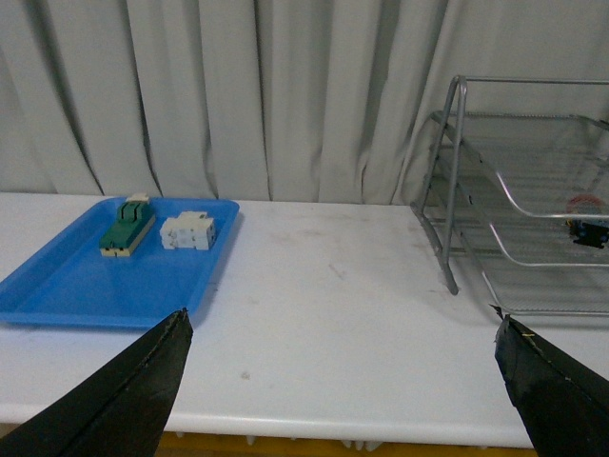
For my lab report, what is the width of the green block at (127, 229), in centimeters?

5.6

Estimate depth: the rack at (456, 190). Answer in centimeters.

54.1

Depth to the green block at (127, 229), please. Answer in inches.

23.9

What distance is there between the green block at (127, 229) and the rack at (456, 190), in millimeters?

507

